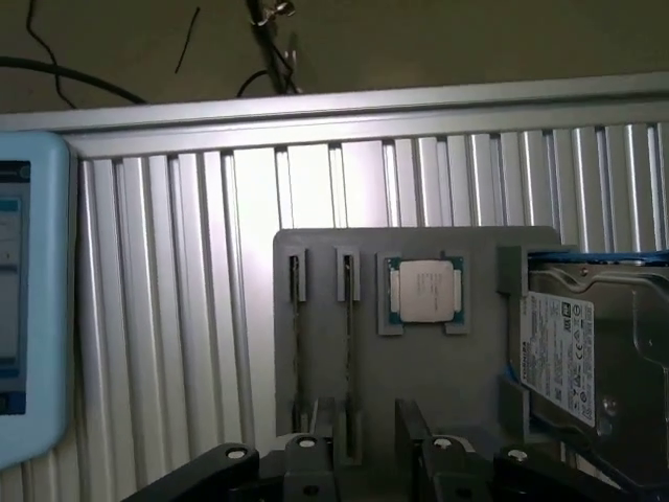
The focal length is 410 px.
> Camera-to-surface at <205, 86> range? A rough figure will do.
1168 millimeters or so.
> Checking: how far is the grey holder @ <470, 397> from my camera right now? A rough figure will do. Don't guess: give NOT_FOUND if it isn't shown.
The camera is 296 millimeters from the grey holder @ <470, 397>.
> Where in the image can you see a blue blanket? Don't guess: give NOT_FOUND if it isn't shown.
NOT_FOUND
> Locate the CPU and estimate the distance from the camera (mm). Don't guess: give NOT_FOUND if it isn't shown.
<427, 290>, 283 millimeters
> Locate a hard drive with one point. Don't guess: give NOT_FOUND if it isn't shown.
<569, 360>
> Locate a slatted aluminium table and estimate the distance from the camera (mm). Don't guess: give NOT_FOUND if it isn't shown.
<189, 314>, 302 millimeters
